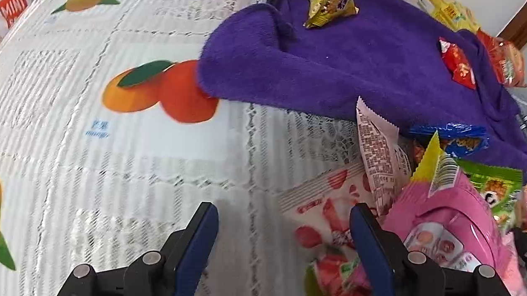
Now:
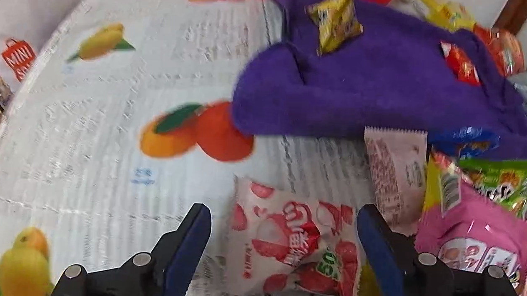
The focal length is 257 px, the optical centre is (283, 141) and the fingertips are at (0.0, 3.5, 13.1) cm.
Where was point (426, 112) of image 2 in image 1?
[414, 104]
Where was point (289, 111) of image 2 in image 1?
[260, 77]
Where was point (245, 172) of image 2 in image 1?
[202, 135]
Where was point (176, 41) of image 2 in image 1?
out of view
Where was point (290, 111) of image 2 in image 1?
[261, 77]
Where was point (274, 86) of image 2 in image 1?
[247, 49]
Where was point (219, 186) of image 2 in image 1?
[172, 147]
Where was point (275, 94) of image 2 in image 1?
[248, 58]
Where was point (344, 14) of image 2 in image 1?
out of view
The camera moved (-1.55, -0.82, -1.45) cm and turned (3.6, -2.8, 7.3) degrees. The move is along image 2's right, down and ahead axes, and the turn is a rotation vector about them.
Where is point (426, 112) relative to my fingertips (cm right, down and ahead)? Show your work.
Same point in image 1: (414, 104)
Lens distortion: too large to triangulate
Depth ≈ 17.3 cm
Right of the camera ≈ 10.9 cm
Down from the camera ≈ -2.2 cm
Offset = (right, down, depth) − fingertips = (10.9, -2.2, 17.3) − (0.0, 3.5, 13.1) = (10.9, -5.7, 4.2) cm
Between the fingers? no
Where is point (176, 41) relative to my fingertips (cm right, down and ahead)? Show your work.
Same point in image 1: out of view, so can't triangulate
Depth ≈ 22.7 cm
Right of the camera ≈ -10.7 cm
Down from the camera ≈ -10.0 cm
Offset = (right, down, depth) − fingertips = (-10.7, -10.0, 22.7) − (0.0, 3.5, 13.1) = (-10.7, -13.5, 9.6) cm
Between the fingers? no
